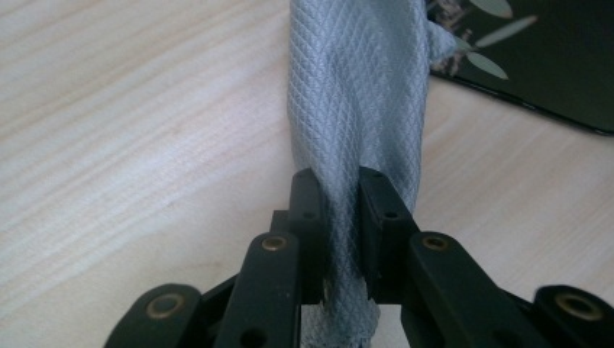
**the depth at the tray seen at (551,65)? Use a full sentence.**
The camera is separated from the tray seen at (551,65) by 5.6 inches.

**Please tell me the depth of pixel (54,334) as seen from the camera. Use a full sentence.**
In camera coordinates, pixel (54,334) has a depth of 4.4 inches.

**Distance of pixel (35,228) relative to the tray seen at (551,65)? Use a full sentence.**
Taking depth into account, the tray seen at (551,65) and pixel (35,228) are 8.8 inches apart.

